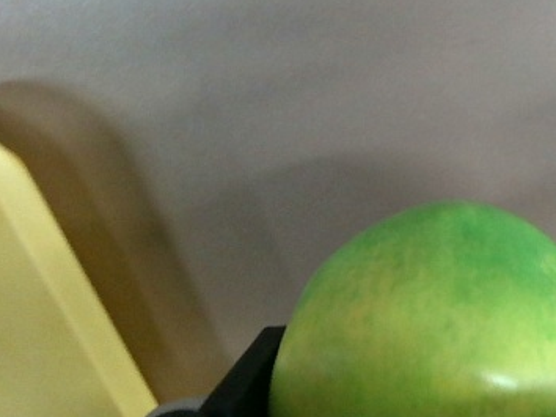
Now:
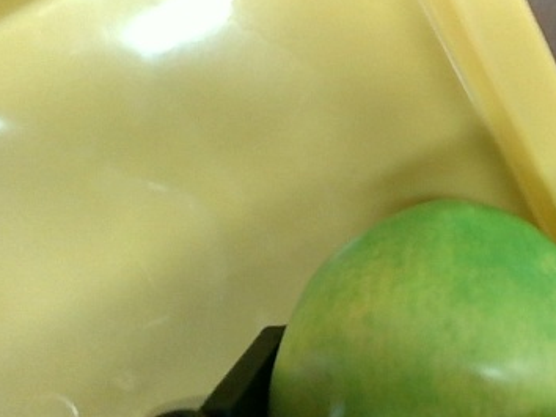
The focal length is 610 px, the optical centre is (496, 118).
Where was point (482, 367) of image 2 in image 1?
moved
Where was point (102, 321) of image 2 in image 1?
out of view
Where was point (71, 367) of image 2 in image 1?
out of view
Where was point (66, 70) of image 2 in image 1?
out of view
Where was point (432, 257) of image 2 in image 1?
moved
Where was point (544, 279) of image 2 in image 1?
moved
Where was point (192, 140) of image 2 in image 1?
out of view
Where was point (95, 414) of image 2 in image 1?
out of view
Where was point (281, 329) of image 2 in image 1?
on the gripper
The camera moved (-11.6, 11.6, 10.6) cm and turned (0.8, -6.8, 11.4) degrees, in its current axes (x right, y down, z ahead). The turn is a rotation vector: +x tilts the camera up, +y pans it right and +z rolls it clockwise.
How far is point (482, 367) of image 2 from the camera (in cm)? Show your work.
Match in image 1: it moved, so can't triangulate
Depth ≈ 10.8 cm
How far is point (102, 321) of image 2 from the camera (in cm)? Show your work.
Match in image 1: out of view, so can't triangulate
Depth ≈ 18.0 cm
